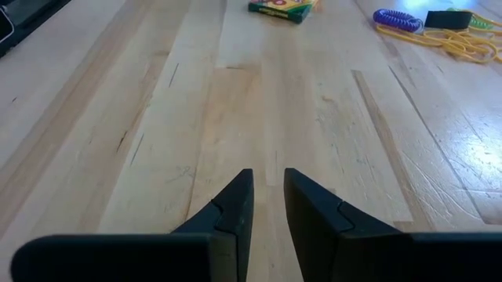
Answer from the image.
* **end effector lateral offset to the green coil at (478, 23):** right 288 millimeters
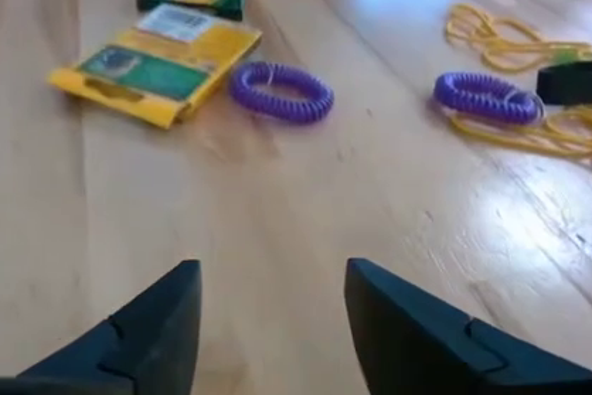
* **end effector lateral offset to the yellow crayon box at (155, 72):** left 54 millimeters
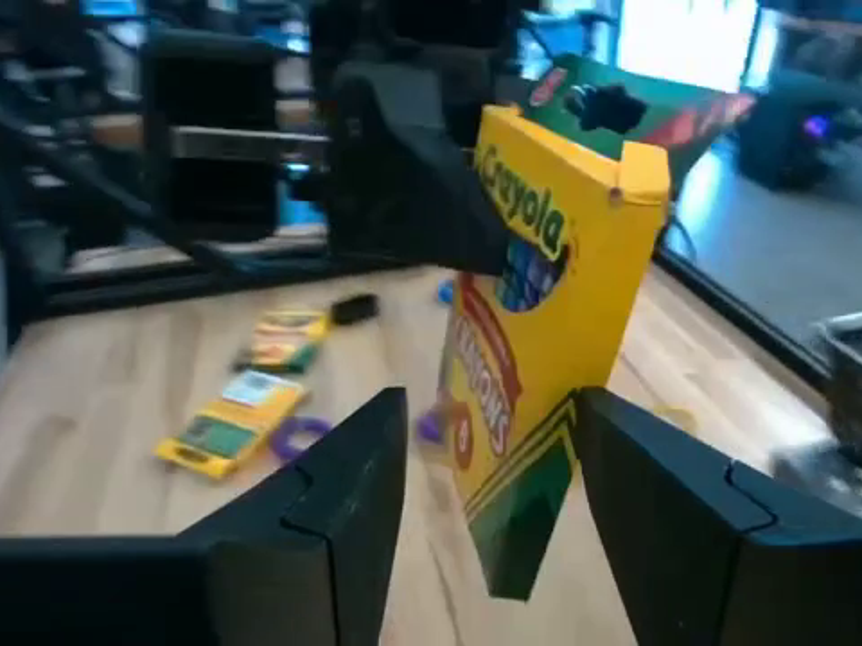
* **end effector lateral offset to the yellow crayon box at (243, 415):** left 184 millimeters
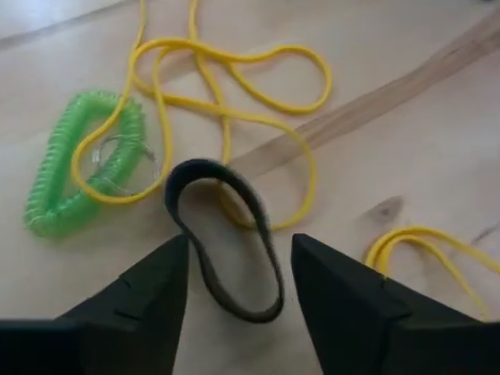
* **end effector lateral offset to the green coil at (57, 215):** left 62 millimeters
